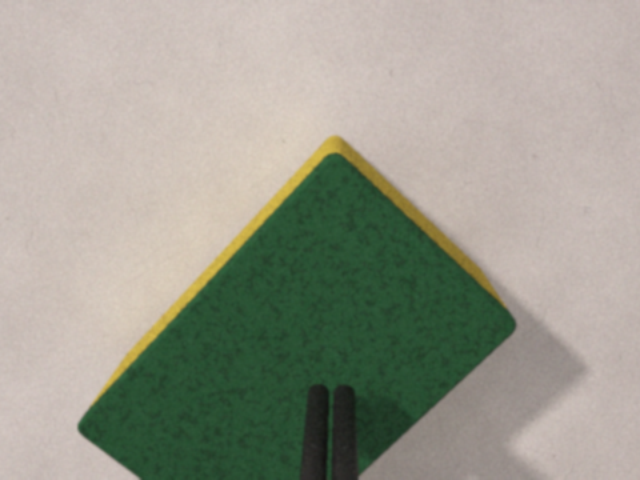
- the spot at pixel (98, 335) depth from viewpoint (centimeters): 19.8
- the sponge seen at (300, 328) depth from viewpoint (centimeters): 15.3
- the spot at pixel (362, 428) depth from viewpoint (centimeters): 16.0
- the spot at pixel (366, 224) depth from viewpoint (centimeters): 14.6
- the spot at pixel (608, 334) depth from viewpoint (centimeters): 19.5
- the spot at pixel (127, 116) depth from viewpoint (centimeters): 18.1
